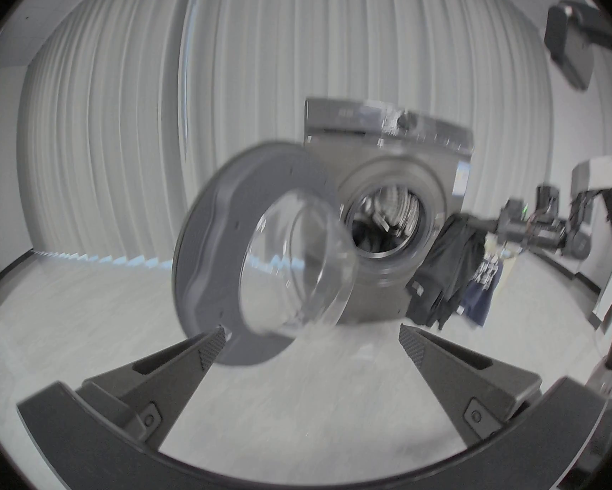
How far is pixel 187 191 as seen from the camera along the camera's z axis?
977 mm

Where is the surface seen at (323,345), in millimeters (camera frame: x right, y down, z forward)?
(67, 406, 689)

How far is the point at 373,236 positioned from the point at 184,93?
1.254 metres

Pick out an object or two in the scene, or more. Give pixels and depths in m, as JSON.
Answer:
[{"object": "open door", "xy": [253, 249], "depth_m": 0.251}]

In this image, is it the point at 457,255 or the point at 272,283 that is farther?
the point at 457,255

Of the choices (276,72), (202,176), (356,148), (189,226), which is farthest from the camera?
(202,176)

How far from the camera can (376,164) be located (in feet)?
1.616

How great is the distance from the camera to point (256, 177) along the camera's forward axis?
225 millimetres

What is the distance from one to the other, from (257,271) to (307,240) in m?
0.123

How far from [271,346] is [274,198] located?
28.7 centimetres

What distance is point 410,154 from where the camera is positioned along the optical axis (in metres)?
0.468

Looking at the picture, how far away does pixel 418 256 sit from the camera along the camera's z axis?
2.076 ft

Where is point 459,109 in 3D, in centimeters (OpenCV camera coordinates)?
(101.2, -87.9, 78.6)

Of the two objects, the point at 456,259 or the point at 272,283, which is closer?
the point at 272,283

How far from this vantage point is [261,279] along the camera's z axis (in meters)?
0.264

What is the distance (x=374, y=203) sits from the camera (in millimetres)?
824

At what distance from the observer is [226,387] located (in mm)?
505

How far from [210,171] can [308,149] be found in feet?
2.455
